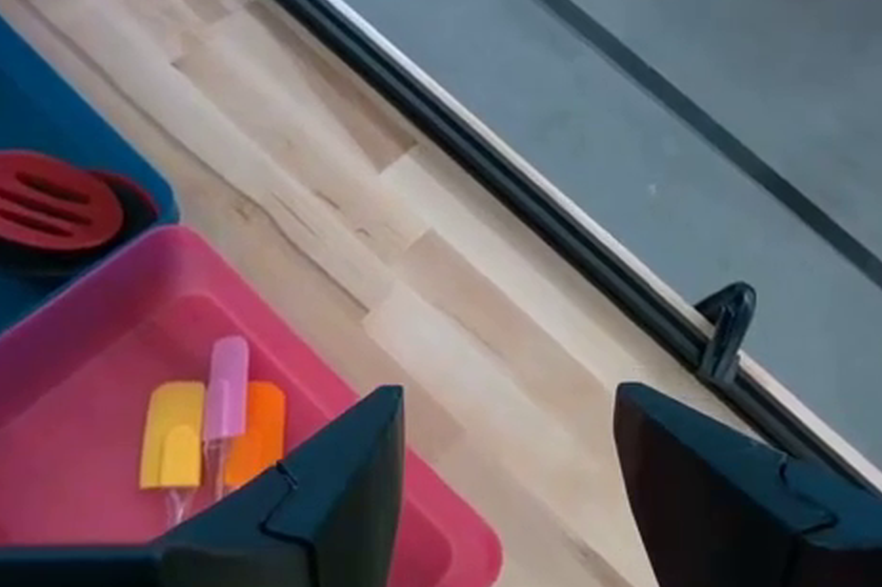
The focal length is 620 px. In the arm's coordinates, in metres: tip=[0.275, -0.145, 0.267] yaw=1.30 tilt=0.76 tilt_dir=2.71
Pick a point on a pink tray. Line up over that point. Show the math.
Pink tray: at (410, 563)
Spot straight below the gripper: (411, 516)
Error right in the picture ≈ 0.001 m
Error up in the picture ≈ -0.025 m
Picture right, in the arm's axes = (cos(yaw), sin(yaw)) = (cos(1.30), sin(1.30)) = (0.267, 0.964)
Picture up, in the arm's axes = (-sin(yaw), cos(yaw)) = (-0.964, 0.267)
Move = error right × picture right + error up × picture up = 0.001 × (0.267, 0.964) + (-0.025) × (-0.964, 0.267) = (0.024, -0.006) m
Target = tip + move = (0.275, -0.145) + (0.024, -0.006) = (0.299, -0.151) m
Length of the move = √(0.024² + (-0.006)²) = 0.025 m
Already lined up (within 0.02 m)? 0.025 ≥ 0.02, so no
